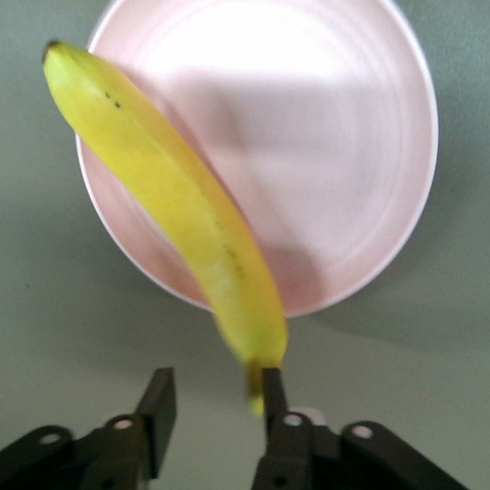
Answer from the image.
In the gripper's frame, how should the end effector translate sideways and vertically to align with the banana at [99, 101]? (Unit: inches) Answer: Move the gripper 2.0 inches to the left and 4.7 inches up.
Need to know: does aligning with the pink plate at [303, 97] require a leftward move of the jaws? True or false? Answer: False.
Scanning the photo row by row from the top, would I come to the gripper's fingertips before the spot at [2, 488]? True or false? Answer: True.
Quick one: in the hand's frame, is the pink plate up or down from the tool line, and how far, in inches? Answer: About 5.2 inches up.
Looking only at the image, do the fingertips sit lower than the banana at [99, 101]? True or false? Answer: True.
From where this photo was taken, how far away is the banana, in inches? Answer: About 6.6 inches.
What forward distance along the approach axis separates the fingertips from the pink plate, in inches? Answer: Looks like 2.2 inches.
